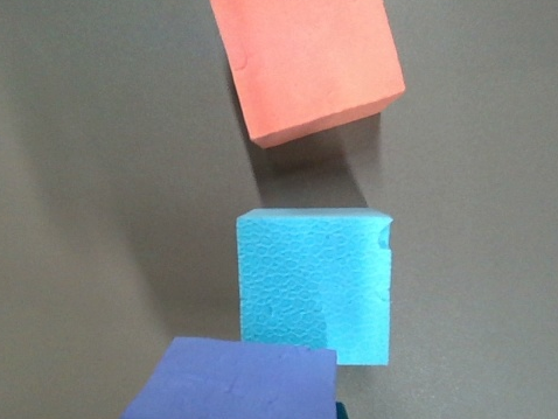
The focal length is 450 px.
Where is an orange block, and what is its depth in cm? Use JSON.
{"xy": [308, 46], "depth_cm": 16.0}
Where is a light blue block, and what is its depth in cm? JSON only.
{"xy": [314, 265], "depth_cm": 17.3}
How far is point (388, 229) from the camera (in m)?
0.169
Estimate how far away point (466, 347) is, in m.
0.236
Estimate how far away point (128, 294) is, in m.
0.246
